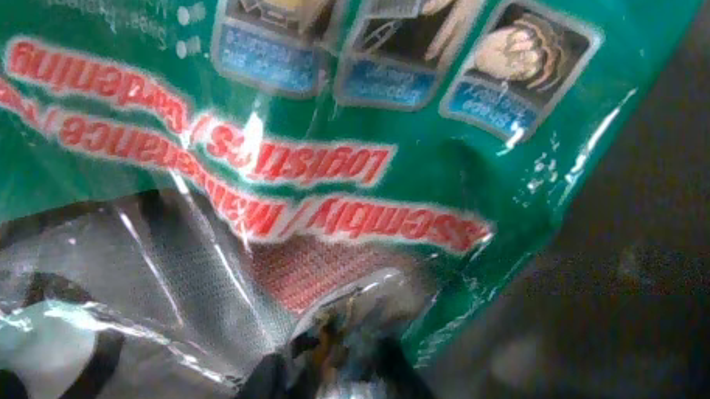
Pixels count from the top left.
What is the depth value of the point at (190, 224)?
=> about 3.8 in
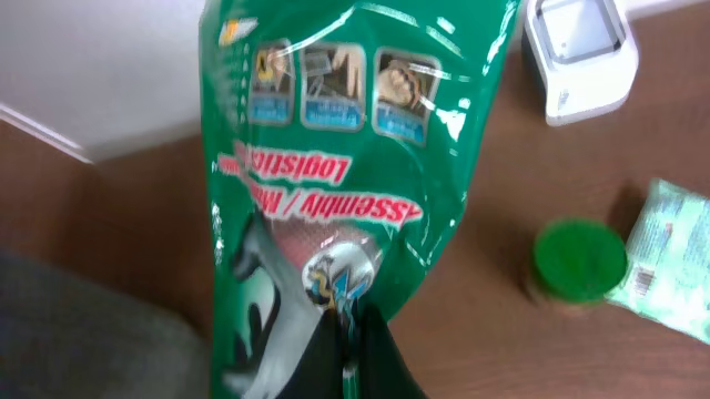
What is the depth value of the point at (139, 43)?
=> about 19.3 in
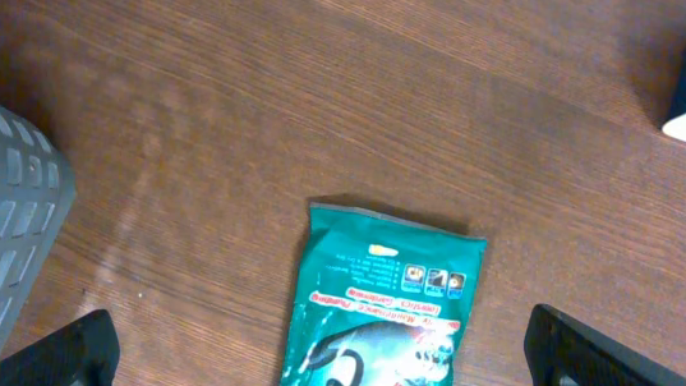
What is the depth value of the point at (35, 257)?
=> about 11.4 in
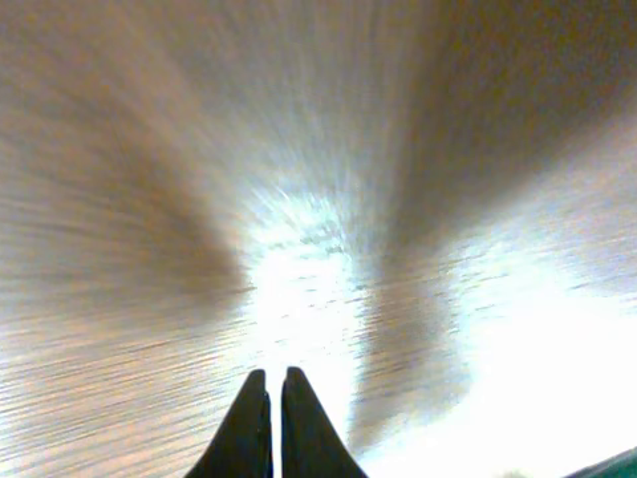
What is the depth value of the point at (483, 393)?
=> about 7.7 in
